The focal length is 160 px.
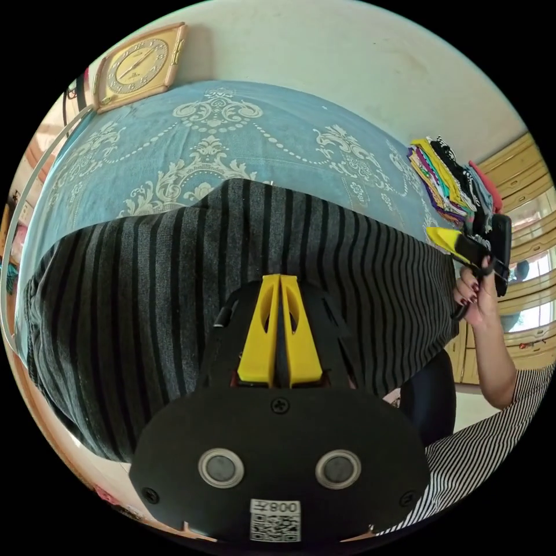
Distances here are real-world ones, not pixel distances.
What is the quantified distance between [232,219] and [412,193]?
1011 mm

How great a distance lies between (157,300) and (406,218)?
0.891 m

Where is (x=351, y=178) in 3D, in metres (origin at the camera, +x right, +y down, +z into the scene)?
(0.258, -0.376, 0.481)

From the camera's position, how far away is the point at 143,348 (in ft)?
0.637

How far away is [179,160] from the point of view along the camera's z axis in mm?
305

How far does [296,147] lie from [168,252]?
508 millimetres

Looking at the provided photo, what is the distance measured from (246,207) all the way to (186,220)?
11.1 cm

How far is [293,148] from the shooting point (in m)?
0.425

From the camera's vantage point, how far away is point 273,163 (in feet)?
1.268

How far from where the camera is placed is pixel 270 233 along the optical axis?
0.959 ft

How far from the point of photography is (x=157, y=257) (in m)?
0.214

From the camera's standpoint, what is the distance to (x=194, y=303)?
9.33 inches

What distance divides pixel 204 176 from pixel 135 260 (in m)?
0.257

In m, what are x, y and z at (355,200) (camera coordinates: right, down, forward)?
(0.248, -0.273, 0.460)

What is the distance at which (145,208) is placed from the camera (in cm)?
26.6

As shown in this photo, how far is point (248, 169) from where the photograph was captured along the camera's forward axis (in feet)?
1.180

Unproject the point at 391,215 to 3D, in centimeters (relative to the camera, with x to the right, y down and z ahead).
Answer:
(43.8, -26.8, 51.8)

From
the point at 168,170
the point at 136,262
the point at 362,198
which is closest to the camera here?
the point at 136,262

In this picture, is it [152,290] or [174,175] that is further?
[174,175]

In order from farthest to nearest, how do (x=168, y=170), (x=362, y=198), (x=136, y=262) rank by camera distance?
(x=362, y=198), (x=168, y=170), (x=136, y=262)

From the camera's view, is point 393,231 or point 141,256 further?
point 393,231

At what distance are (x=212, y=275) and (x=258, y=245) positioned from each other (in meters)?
0.096

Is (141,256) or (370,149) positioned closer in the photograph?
(141,256)
